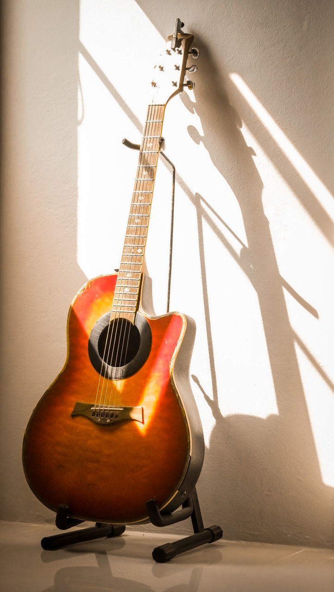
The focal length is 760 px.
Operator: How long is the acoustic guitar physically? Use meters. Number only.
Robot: 0.99
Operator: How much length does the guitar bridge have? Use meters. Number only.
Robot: 0.14
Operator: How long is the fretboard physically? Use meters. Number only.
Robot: 0.46
